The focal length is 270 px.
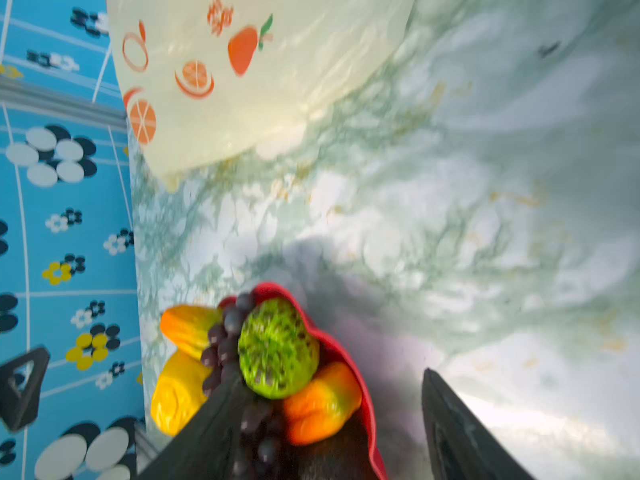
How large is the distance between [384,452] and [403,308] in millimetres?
116

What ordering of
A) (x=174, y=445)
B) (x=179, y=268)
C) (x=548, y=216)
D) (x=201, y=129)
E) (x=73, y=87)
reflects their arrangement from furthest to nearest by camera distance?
(x=73, y=87), (x=179, y=268), (x=201, y=129), (x=548, y=216), (x=174, y=445)

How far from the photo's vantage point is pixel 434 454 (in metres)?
0.084

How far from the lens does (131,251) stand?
2.401ft

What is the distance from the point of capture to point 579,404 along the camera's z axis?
142 millimetres

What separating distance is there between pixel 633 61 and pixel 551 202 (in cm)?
7.0

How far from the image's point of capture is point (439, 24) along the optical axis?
18.2cm

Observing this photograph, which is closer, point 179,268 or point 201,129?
point 201,129

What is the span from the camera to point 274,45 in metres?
0.238

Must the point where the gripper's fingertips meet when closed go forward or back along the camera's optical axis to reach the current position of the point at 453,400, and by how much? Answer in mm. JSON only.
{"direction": "back", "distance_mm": 17}

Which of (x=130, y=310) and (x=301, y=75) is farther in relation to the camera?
(x=130, y=310)

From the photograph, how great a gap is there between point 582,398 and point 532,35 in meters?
0.193

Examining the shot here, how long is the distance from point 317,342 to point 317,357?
1.3 centimetres

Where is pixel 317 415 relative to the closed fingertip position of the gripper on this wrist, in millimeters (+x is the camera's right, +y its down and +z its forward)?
(-4, 79, 114)

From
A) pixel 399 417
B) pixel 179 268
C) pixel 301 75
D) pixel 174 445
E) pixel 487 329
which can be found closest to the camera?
pixel 174 445

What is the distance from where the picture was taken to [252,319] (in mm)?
219

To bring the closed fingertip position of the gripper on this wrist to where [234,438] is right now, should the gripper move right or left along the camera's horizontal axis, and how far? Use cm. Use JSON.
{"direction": "left", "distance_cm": 3.1}

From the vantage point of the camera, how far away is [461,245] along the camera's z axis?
0.178 metres

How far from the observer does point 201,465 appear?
0.069 meters

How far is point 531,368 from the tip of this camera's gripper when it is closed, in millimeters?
137

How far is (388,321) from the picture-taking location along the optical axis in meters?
0.216

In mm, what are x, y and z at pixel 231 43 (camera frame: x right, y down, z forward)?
(-86, -183, 264)

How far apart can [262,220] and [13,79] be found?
2.261 feet

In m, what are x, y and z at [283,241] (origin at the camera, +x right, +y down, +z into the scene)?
(-0.038, 0.001, 0.298)

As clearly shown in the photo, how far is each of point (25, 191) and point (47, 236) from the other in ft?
0.322

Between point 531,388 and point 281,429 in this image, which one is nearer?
point 531,388

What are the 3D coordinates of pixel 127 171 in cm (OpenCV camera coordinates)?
(-52.0, -17.6, 74.2)
